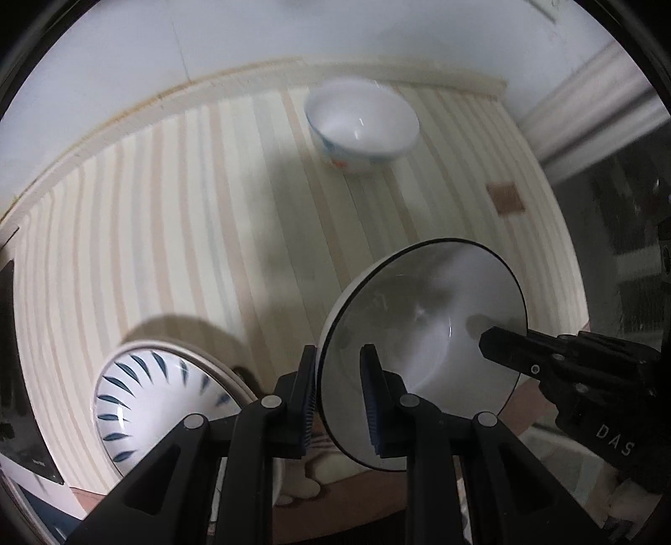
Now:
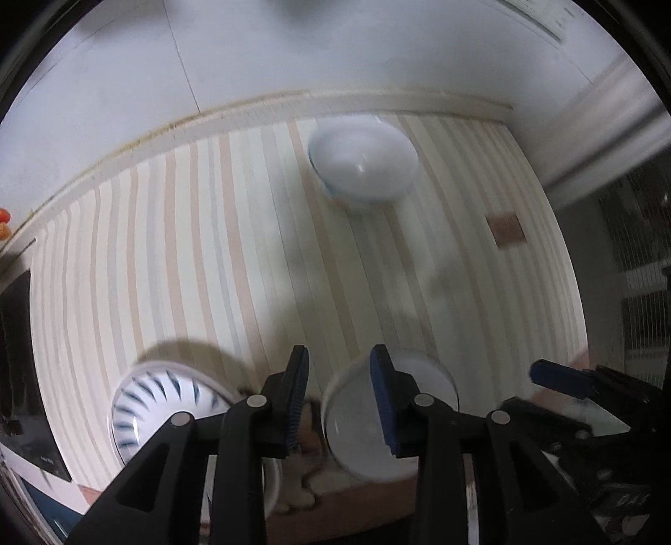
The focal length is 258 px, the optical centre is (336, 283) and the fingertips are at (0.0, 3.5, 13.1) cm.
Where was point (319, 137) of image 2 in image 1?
[315, 98]
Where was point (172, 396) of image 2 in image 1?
[159, 379]
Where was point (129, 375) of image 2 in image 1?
[111, 360]
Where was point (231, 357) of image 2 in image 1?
[223, 333]
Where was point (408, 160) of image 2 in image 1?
[408, 121]
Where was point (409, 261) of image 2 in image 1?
[410, 224]
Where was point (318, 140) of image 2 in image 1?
[315, 101]
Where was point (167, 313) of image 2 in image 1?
[153, 290]
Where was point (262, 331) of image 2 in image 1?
[257, 304]
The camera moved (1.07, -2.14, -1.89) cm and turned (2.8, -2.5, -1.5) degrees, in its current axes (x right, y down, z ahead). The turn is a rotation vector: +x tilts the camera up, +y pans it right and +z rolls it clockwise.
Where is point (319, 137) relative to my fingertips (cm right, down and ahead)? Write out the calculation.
Same point in image 1: (315, 98)
Lens distortion: too large to triangulate
Estimated depth ~ 26.6 cm
Right of the camera ~ -2.1 cm
Down from the camera ~ -17.2 cm
From the fingertips = (right, down, depth) - fingertips = (-2.1, -17.2, 26.6) - (0.0, 3.5, 13.1) = (-2.1, -20.7, 13.5) cm
Between the fingers? no
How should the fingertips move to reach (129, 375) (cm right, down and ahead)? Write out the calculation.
Same point in image 1: (111, 360)
Lens distortion: too large to triangulate
Estimated depth ~ 20.2 cm
Right of the camera ~ -22.9 cm
Down from the camera ~ 10.1 cm
From the fingertips = (right, down, depth) - fingertips = (-22.9, 10.1, 20.2) - (0.0, 3.5, 13.1) = (-22.9, 6.6, 7.1) cm
Between the fingers? no
